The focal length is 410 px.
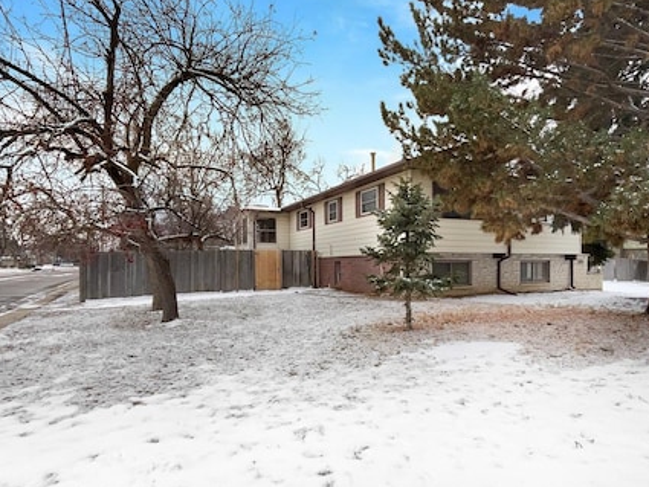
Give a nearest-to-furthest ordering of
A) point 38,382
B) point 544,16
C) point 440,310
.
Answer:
point 38,382
point 544,16
point 440,310

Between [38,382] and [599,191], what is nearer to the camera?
[38,382]

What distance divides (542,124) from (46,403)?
815cm

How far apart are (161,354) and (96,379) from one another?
133cm

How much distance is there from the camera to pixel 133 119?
9162 millimetres

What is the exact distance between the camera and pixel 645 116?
8.03 m

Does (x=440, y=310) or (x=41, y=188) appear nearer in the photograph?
(x=41, y=188)

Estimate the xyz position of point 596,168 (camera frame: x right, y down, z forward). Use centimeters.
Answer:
(456, -124, 672)

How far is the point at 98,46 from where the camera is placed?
8698 millimetres

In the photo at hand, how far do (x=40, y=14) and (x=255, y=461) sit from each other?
314 inches

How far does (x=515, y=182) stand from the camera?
7.86m

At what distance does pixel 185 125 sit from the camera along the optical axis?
30.0ft

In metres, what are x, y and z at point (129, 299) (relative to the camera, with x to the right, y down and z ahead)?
(-7.42, 2.24, 16.37)

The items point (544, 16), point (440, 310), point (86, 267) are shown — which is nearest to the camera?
point (544, 16)

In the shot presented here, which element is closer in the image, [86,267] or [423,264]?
[423,264]

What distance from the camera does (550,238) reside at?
16447mm

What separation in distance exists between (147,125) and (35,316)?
710 centimetres

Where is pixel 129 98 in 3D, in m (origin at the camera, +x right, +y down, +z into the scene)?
(-3.85, -2.85, 8.83)

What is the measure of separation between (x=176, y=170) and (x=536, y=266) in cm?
1424

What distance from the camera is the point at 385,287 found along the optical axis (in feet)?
26.9

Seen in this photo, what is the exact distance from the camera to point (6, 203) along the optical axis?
6.27m

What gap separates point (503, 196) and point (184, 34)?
6.56 meters

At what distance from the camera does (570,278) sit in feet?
55.9
